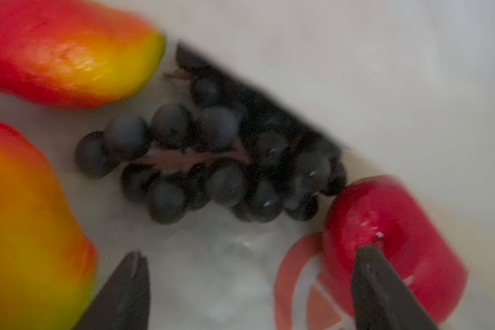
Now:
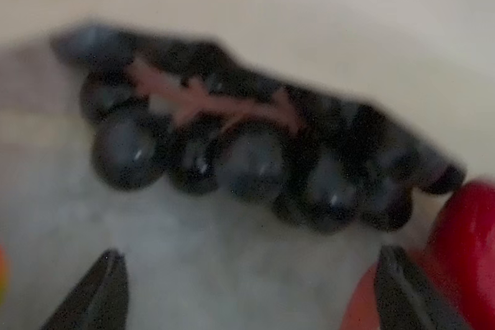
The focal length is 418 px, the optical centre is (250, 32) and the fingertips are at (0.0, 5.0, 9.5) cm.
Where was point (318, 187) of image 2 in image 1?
[260, 197]
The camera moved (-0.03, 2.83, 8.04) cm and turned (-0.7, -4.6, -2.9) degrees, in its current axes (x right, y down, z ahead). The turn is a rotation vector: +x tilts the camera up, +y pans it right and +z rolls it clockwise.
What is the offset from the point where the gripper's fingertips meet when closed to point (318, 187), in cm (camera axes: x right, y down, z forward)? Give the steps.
Same point in image 1: (260, 197)
Lens distortion: small
With the camera's turn undone = (260, 197) rotated by (0.7, 4.6, 2.9) degrees = (285, 193)
Shift in x = 285 − 318 = -33 px
Pixels from centre = 285 − 250 = 35 px
Depth = (focal length × move right − pixels from centre × move ahead) ÷ shift = (418 × (-0.03) − 35 × 8.04) ÷ (-33) = (-12.54 − 281.4) ÷ (-33) = -293.94 ÷ (-33) = 8.9 cm
Right of the camera ≈ 1.5 cm
Down from the camera ≈ 3.1 cm
From the fingertips = (right, down, depth) − fingertips = (1.5, 3.1, 8.9) − (0.0, 5.0, 9.5) = (1.5, -1.9, -0.6) cm
Between the fingers? no
